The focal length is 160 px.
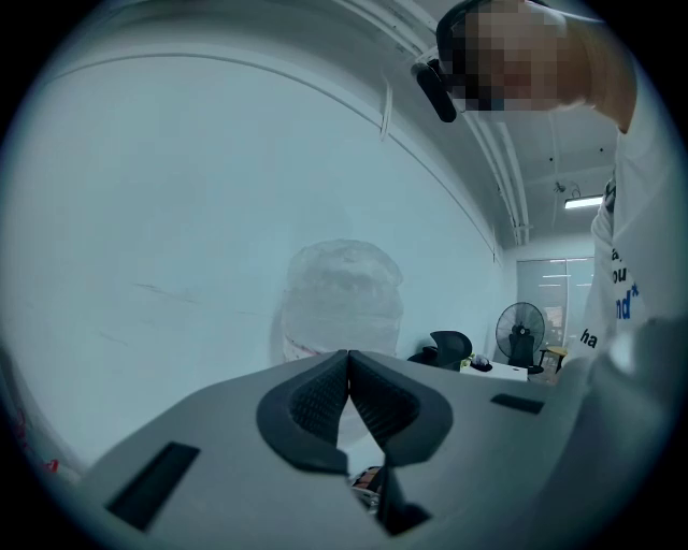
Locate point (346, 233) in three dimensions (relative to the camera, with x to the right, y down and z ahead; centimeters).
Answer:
(0.2, -13.7, 55.8)

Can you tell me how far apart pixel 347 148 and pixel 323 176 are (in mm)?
206

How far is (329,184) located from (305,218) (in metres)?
0.17

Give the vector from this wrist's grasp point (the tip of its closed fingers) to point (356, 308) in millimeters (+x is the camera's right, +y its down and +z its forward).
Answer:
(9, 7, 156)

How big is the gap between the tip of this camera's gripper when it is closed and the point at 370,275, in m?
0.18

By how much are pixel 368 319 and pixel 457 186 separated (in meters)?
1.64

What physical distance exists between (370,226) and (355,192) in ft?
0.47

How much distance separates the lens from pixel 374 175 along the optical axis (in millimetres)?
647

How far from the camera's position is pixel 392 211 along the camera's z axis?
0.70m

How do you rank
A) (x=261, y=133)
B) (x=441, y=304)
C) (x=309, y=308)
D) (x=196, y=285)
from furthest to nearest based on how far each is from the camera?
(x=441, y=304)
(x=261, y=133)
(x=196, y=285)
(x=309, y=308)

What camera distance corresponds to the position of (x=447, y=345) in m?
0.70

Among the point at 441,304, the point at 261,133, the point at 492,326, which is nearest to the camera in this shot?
the point at 261,133

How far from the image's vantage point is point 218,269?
0.35 meters

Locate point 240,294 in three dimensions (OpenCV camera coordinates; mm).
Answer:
(-274, 58, 375)

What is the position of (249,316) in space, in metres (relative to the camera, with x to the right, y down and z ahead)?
(-0.254, 0.116, 0.384)

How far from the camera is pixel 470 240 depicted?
1.31 m

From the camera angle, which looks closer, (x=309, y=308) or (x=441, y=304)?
(x=309, y=308)

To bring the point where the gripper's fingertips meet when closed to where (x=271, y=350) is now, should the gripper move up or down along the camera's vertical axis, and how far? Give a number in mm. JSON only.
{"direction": "down", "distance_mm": 166}

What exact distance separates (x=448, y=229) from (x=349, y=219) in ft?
2.83

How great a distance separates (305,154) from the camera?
479 millimetres

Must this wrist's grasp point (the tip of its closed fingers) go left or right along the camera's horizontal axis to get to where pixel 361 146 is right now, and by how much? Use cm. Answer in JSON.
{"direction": "right", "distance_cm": 6.2}

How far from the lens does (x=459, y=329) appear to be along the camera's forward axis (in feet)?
3.66

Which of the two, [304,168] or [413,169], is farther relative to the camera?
[413,169]

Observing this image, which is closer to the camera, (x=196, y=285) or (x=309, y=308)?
(x=309, y=308)

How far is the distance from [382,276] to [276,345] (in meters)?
0.35

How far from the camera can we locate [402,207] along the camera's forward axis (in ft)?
2.42

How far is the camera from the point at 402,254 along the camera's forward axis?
2.357 feet
